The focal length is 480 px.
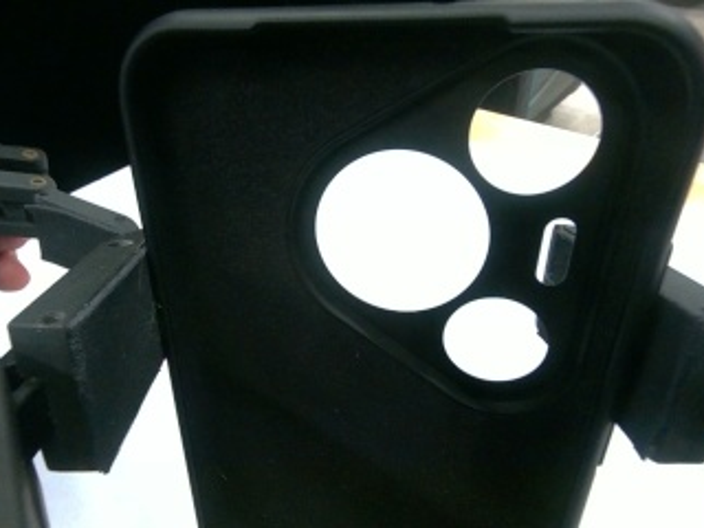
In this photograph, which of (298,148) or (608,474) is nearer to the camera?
(298,148)

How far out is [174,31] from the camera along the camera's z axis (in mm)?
60

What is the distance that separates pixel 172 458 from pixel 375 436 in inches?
7.38

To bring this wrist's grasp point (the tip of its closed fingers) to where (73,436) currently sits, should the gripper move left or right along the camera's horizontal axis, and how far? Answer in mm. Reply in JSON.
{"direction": "left", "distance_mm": 40}

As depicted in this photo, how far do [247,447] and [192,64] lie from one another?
64 mm

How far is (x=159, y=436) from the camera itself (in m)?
0.240

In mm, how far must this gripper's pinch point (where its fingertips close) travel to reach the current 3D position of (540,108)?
1778

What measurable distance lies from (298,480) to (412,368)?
3.2 centimetres

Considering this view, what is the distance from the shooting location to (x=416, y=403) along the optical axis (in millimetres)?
78

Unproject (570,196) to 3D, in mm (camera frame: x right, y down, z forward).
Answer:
(30, -9, 68)

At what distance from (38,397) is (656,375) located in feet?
0.284

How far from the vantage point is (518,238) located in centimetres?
7.1

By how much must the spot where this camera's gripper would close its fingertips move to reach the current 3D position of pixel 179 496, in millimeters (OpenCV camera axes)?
(-82, 101, 104)

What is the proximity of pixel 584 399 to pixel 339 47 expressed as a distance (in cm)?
6.4

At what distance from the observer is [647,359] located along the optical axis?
0.075 meters

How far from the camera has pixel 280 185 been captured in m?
0.068

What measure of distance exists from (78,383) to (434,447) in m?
0.056

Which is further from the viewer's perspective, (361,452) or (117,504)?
(117,504)

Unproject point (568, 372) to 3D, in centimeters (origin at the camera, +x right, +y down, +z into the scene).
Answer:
(3.4, 1.7, 7.6)

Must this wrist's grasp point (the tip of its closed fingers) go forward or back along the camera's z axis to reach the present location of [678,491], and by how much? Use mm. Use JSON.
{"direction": "forward", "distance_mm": 90}

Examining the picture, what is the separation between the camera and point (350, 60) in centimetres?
6.1

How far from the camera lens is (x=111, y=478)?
0.737 feet

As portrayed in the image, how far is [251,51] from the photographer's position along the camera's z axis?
6.1 centimetres

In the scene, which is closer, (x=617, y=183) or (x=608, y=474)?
(x=617, y=183)

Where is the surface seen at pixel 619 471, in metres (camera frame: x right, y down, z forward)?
(0.114, 0.089, 0.211)
